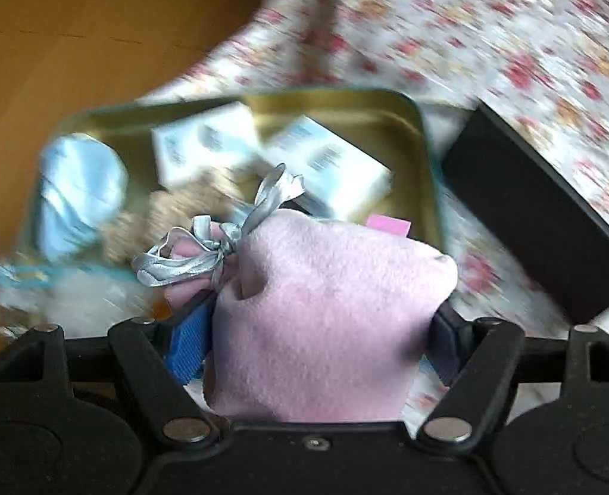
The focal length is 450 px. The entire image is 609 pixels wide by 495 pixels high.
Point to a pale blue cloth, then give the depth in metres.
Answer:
[80,189], 0.299 metres

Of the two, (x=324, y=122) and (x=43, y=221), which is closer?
(x=43, y=221)

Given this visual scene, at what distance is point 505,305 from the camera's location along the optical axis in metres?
0.28

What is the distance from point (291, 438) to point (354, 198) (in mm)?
232

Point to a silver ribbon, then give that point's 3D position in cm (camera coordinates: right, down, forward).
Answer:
(220, 236), at (-3.0, -0.4, 16.0)

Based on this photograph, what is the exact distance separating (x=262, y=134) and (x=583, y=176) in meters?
0.27

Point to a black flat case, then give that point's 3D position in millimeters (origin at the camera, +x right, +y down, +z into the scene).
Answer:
(542, 218), at (154, -15, 260)

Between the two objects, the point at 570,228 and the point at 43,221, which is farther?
the point at 43,221

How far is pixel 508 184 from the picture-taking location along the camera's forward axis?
27.0 cm

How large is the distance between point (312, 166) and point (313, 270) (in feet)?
0.56

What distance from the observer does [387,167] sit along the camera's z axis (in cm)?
32.3

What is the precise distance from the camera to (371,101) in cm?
32.7

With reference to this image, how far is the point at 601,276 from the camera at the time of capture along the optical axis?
23.7 cm

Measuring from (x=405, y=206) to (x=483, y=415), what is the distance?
0.25 m

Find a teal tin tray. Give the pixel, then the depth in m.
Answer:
(425, 159), 0.296 m

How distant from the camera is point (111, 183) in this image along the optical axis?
307mm

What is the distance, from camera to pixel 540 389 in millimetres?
250

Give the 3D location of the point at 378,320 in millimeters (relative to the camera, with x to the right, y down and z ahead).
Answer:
(21, 21, 122)

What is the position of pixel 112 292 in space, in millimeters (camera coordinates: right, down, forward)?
(-125, 31, 270)

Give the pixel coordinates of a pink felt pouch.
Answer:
(327, 314)

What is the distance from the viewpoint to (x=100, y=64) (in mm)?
928

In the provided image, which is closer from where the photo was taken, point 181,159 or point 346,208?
point 346,208
